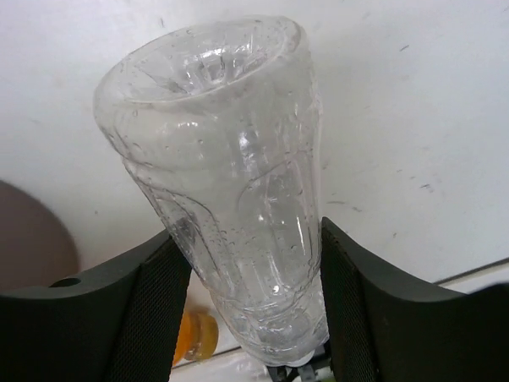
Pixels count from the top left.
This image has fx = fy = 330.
How should I move, left or right, to get my gripper in line with the orange bottle? Left.
Camera-to-orange bottle range? Approximately 299 mm.
